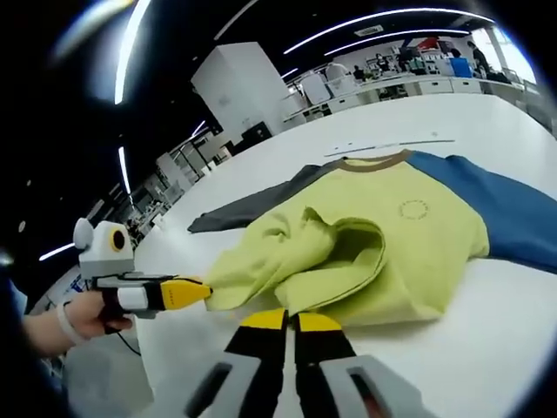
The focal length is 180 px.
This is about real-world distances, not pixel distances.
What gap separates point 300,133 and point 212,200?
48.6 centimetres

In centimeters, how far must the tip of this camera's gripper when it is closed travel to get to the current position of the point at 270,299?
5.5

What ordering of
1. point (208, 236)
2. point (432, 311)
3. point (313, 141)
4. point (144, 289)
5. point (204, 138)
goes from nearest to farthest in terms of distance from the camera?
point (432, 311)
point (144, 289)
point (208, 236)
point (313, 141)
point (204, 138)

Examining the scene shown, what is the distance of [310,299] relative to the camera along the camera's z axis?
11.4 cm

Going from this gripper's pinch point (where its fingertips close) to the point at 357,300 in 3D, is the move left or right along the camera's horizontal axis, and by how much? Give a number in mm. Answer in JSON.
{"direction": "right", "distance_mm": 34}

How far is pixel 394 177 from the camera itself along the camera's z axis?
0.21 m

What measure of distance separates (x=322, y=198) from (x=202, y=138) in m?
6.23

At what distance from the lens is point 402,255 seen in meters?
0.13

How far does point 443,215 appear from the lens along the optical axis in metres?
0.13

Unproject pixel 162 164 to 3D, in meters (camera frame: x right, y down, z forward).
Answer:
(-4.073, -1.938, 4.654)

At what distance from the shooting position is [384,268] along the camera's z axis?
114mm

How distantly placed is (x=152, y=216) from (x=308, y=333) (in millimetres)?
5433

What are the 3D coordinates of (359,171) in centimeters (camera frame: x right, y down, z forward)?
(11.0, -8.2, 26.4)

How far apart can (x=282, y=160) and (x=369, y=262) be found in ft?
1.58

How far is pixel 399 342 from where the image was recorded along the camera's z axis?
3.57 inches

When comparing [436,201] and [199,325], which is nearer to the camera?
[436,201]

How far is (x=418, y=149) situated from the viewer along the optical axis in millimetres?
239

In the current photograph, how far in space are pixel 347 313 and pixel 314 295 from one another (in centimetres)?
2.6

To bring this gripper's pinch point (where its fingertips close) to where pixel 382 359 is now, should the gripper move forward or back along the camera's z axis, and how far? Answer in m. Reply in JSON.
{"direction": "back", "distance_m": 0.039}

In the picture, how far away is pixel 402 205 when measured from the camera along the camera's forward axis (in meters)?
0.17

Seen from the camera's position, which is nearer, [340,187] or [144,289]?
[144,289]

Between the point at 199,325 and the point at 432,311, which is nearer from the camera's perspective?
the point at 432,311

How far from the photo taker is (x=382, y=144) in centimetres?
31.0

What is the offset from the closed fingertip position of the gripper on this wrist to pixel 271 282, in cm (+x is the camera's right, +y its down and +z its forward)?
(-2.5, -1.0, 1.0)

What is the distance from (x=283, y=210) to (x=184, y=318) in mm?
234

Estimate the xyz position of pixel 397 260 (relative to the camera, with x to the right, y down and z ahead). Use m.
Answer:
(0.089, 0.030, 0.129)

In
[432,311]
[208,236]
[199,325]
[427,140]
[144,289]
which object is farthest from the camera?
[208,236]
